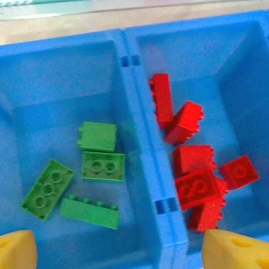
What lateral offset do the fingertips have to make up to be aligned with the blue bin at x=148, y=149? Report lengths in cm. Right: 2.7 cm
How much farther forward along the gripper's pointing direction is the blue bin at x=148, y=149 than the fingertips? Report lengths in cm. Approx. 14.0 cm
